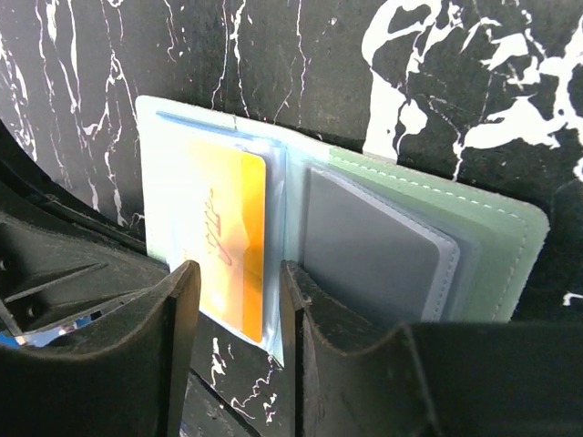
> what depth is the spot at pixel column 279, row 384 at
[A] 90 mm [B] 62 mm [C] 130 mm [D] 188 mm
[D] 188 mm
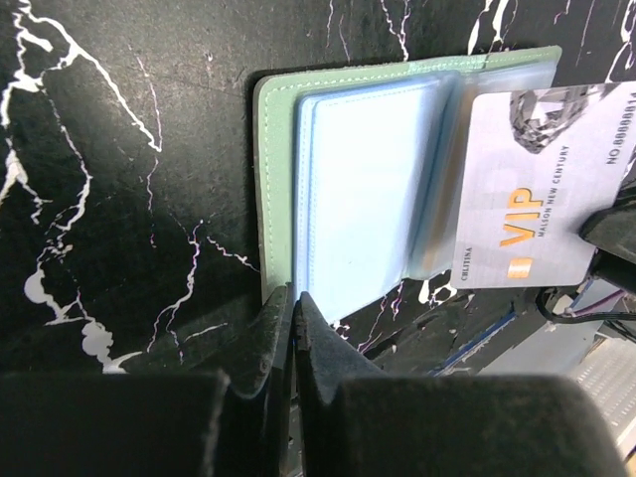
> what depth is the spot at pixel column 561, row 305 at
[A] 264 mm [B] 440 mm
[B] 440 mm
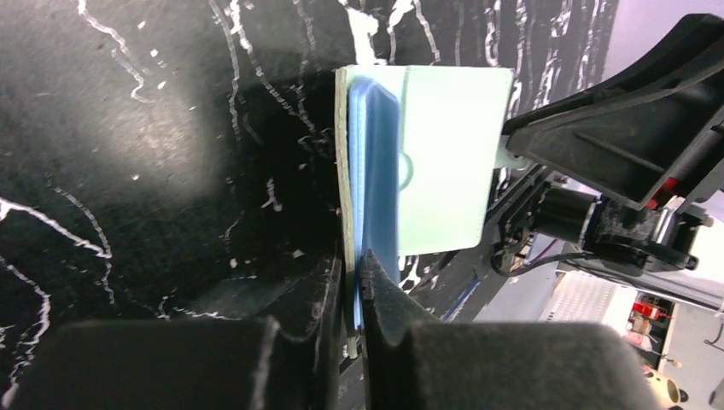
> what depth is the spot at pixel column 78, row 207 at
[A] 72 mm [B] 106 mm [C] 155 mm
[B] 106 mm
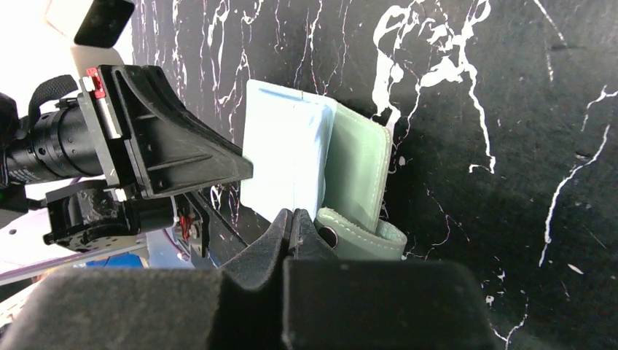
> what depth is the spot at pixel column 519, row 189 at
[A] 74 mm [B] 121 mm [C] 45 mm [D] 198 mm
[B] 121 mm
